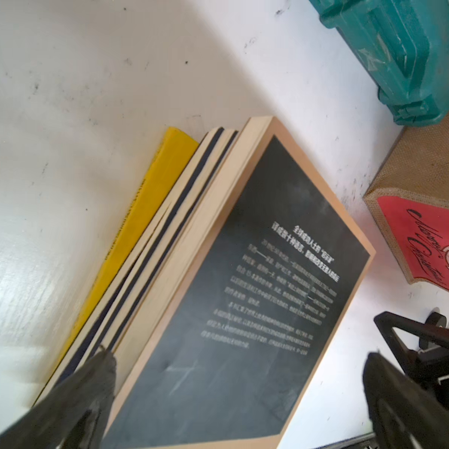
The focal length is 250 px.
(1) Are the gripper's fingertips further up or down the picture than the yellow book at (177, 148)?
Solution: down
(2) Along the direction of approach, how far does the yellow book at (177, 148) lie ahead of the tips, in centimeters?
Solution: 11.4 centimeters
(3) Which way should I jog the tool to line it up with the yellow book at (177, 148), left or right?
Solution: left
